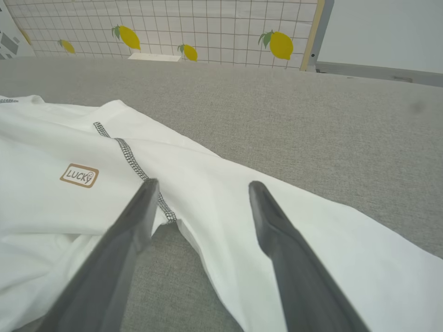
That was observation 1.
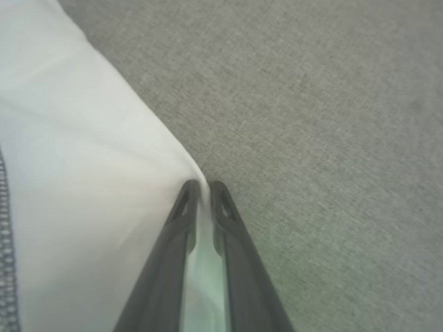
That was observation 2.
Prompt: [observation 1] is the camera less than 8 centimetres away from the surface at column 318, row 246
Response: No.

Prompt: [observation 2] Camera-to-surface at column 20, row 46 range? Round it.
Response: 9 centimetres.

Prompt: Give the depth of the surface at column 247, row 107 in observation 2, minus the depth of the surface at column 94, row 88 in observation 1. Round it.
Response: -23 centimetres.

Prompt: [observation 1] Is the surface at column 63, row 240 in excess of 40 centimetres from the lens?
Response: No.

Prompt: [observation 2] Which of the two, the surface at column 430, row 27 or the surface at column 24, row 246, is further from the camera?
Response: The surface at column 430, row 27.

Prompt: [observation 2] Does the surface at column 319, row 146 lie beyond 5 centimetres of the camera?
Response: Yes.

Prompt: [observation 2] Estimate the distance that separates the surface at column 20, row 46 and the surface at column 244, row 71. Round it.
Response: 10 centimetres.

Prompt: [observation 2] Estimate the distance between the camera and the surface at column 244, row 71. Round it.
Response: 11 centimetres.

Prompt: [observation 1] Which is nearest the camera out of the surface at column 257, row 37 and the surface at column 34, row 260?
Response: The surface at column 34, row 260.

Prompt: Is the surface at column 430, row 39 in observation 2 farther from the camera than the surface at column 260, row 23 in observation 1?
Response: No.

